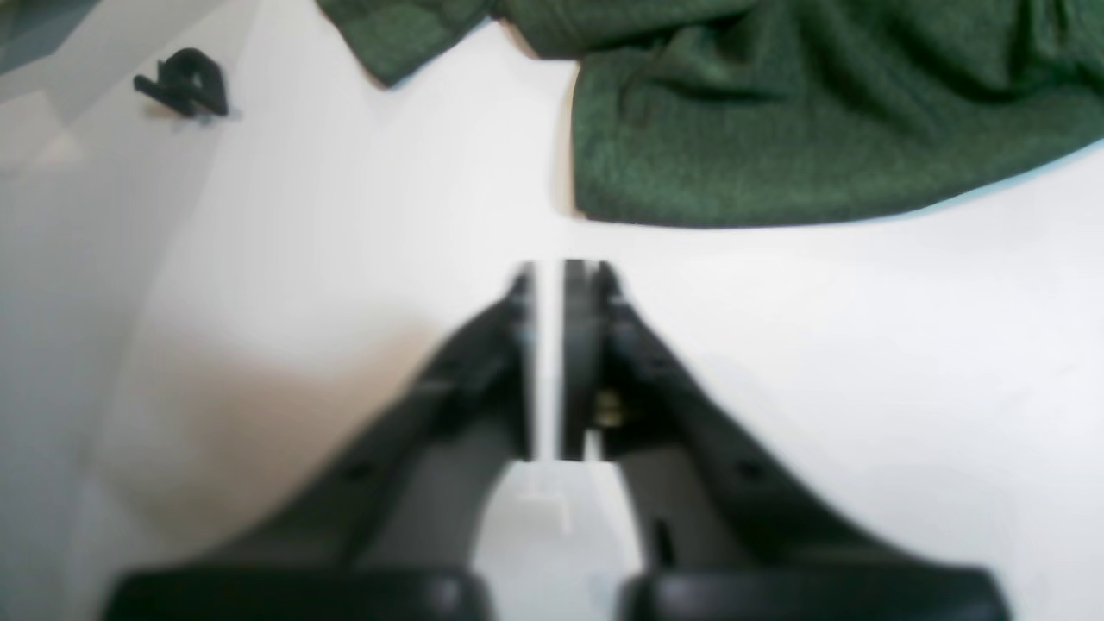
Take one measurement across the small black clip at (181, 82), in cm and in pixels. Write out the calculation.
Real span ~ 3.4 cm
Edges: (181, 49), (181, 115)
Span in pixels = 115 - 49 = 66 px
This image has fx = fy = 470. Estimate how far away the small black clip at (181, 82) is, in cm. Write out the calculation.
Depth = focal length * real span / span in pixels = 470 * 3.4 / 66 = 24.2 cm
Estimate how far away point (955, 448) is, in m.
0.16
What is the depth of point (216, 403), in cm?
24.0
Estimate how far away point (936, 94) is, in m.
0.17
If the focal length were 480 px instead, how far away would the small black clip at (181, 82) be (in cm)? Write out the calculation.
Depth = focal length * real span / span in pixels = 480 * 3.4 / 66 = 24.7 cm
